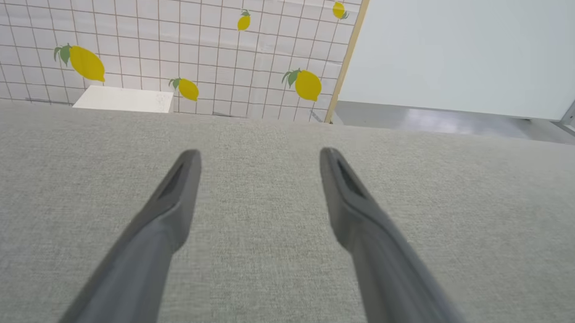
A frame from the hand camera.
Q1. Which of the spot at x=538, y=208 and the lemon-patterned wall at x=102, y=20 is at the greater distance from the camera?
A1. the lemon-patterned wall at x=102, y=20

Q2. Please tell me the depth of the spot at x=473, y=69 as seen from the camera. Round it.
A2. 118 centimeters

Q3. At what distance from the camera does the spot at x=287, y=132 appear? Round it.
A3. 33 centimeters

Q4. camera to the spot at x=456, y=51 distance pls
Round it.
A4. 111 centimeters

Q5. Where along the depth axis is the spot at x=313, y=175, counting from the camera? Round it.
A5. 27 centimeters

Q6. What's the distance to the spot at x=567, y=244 from the camera position? Round it.
A6. 27 centimeters

Q7. Please tell me the depth of the spot at x=534, y=267 as seen from the camera. Round it.
A7. 24 centimeters

